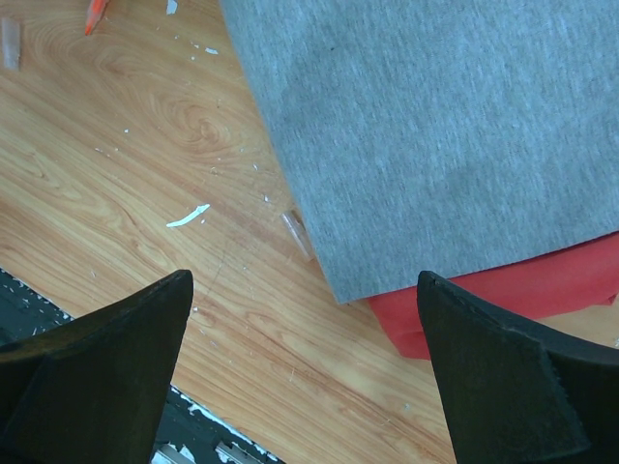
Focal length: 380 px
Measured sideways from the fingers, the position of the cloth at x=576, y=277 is 134 mm right.
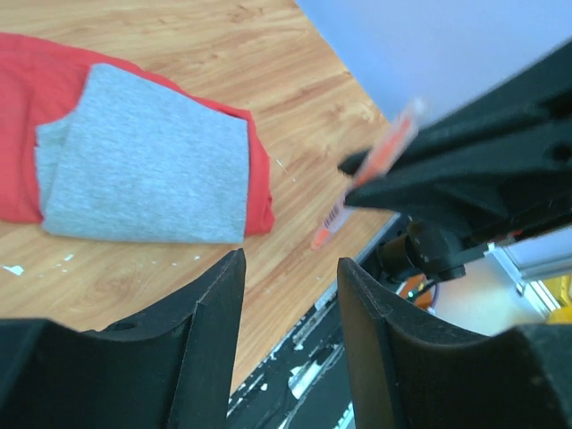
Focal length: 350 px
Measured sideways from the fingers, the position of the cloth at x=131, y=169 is 168 mm left.
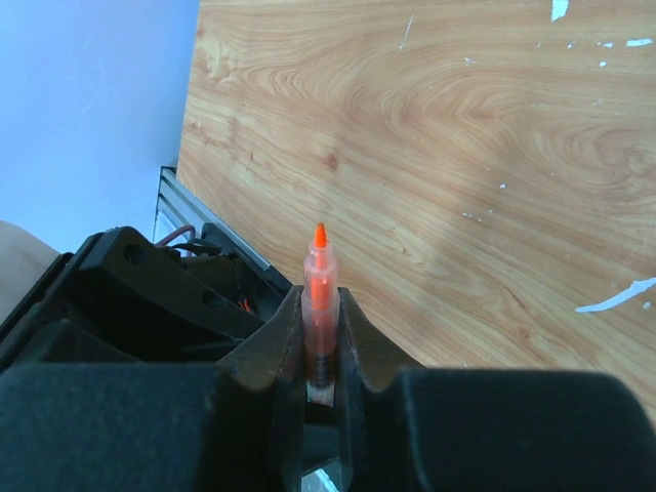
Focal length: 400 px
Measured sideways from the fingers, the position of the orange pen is 5 mm right.
